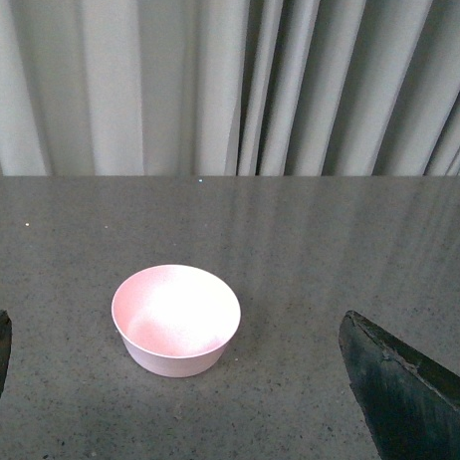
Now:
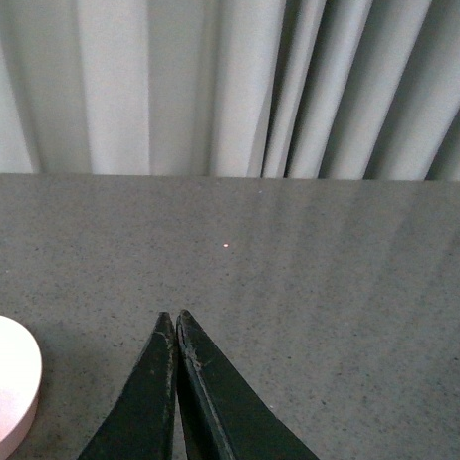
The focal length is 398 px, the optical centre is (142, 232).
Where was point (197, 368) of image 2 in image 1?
on the gripper
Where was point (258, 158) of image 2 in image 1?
[233, 159]
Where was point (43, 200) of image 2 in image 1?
[55, 195]
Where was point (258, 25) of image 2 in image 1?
[226, 51]
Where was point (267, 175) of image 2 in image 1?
[241, 173]
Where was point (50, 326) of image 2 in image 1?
[67, 281]
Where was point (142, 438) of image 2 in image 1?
on the gripper
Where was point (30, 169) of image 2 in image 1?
[44, 172]
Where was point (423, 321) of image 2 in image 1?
[356, 273]
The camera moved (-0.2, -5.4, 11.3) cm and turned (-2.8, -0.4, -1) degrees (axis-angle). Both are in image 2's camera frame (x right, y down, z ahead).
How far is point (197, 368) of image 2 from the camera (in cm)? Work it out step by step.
In image 1: it moves with the camera, so can't triangulate
Estimated depth ≈ 7.7 cm
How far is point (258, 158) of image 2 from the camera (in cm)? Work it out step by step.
In image 1: (233, 159)
Lens distortion: small
With the camera's turn undone = (233, 159) rotated by (2.8, 0.4, 1) degrees = (238, 140)
Shift in x = 238 - 258 = -20 px
Pixels from centre = 238 - 142 = 96 px
Depth = (focal length · move right - pixels from centre · move ahead) / shift = (398 · (-0.2) - 96 · 11.3) / (-20) = (-79.6 - 1084.8) / (-20) = -1164.4 / (-20) = 58.2 cm
